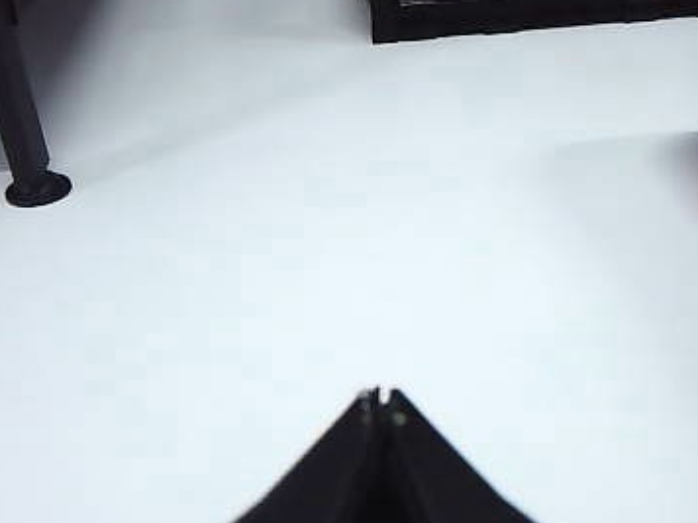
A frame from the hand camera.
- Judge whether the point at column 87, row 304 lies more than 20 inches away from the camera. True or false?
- False
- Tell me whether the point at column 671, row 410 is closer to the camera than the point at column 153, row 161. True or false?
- True
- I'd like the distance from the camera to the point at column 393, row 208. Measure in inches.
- 15.0 inches
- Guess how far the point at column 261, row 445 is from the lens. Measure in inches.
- 10.7 inches
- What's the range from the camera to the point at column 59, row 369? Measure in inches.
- 12.0 inches
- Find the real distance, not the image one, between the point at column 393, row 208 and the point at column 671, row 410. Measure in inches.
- 6.0 inches
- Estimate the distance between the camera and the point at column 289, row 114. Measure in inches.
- 18.4 inches
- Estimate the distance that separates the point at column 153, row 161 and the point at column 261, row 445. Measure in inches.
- 7.9 inches
